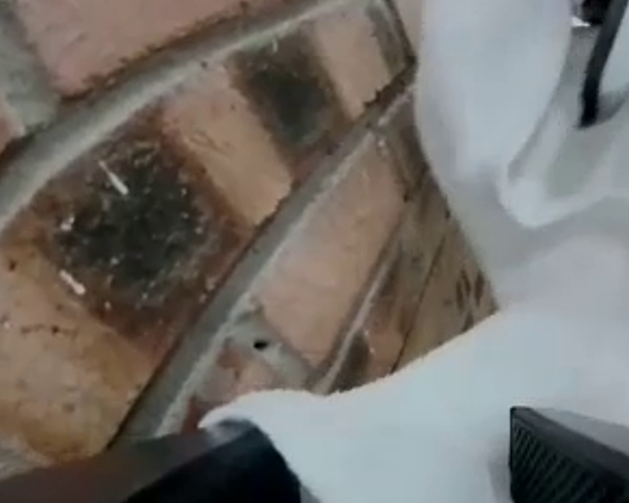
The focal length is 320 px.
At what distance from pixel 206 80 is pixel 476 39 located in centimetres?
11.0

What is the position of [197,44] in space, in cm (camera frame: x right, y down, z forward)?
(-3.7, -5.9, 8.9)

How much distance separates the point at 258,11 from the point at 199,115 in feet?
0.145

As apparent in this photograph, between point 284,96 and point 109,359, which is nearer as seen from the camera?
point 109,359

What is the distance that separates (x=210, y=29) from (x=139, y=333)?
0.291 ft

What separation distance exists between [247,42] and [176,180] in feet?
0.169

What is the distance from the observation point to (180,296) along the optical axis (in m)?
0.096

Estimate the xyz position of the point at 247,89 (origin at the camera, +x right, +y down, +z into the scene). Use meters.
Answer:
(-0.024, -0.053, 0.105)

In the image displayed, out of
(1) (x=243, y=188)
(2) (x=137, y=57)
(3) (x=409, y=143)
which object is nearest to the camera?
(2) (x=137, y=57)

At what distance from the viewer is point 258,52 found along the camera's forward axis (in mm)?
105

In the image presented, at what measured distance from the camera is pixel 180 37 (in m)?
0.084

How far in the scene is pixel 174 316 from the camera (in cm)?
9.5

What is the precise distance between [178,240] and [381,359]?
148 millimetres

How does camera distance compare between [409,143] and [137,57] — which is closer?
[137,57]

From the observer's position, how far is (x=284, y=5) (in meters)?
0.108

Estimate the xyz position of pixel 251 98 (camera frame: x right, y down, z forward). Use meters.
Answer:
(-0.022, -0.051, 0.106)

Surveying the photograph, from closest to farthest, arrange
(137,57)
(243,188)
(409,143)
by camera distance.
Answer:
(137,57), (243,188), (409,143)

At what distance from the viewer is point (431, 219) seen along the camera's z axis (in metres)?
0.240

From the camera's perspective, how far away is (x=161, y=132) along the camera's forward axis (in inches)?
3.39

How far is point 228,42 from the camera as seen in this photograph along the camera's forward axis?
9.6 cm

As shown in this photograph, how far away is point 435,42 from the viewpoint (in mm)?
123
